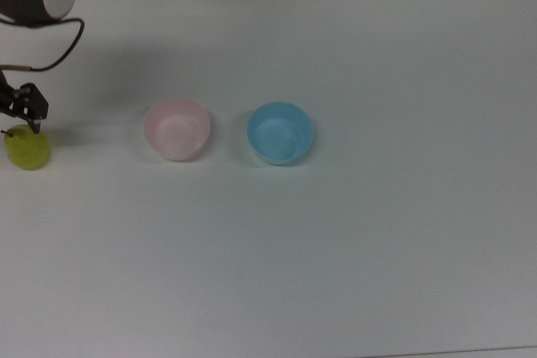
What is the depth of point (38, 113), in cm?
75.4
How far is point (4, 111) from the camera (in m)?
0.73
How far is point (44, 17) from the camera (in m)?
0.59
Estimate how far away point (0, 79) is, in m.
0.69
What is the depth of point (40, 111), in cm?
74.9
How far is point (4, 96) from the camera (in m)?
0.71
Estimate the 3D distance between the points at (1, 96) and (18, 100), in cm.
4.2
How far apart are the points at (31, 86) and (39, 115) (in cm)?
5.0
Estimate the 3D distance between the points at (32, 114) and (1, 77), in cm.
8.7
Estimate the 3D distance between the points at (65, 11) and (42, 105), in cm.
21.3
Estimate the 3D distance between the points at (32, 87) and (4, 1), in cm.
18.4
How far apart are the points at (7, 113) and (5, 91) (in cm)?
4.6
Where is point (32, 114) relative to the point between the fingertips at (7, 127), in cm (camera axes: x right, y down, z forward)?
5.9, -1.8, -3.9
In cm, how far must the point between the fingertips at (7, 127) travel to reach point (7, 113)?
7.4
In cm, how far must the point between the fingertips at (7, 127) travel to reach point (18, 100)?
7.6
